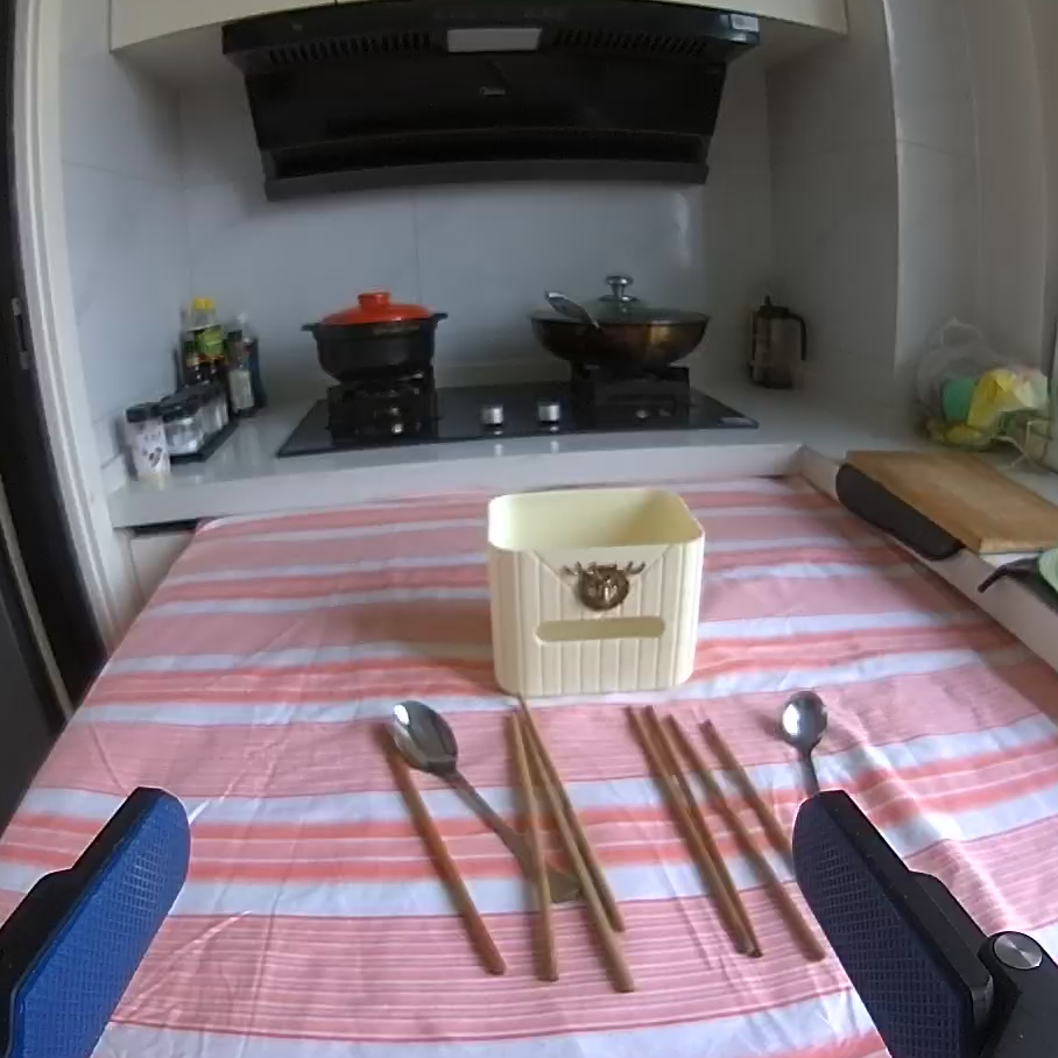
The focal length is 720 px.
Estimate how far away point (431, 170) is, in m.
1.200
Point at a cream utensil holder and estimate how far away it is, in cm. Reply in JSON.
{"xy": [594, 573], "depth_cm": 50.5}
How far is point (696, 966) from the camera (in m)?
0.322
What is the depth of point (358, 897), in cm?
38.1
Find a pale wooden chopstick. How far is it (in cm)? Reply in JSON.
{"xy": [400, 768], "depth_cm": 48.3}
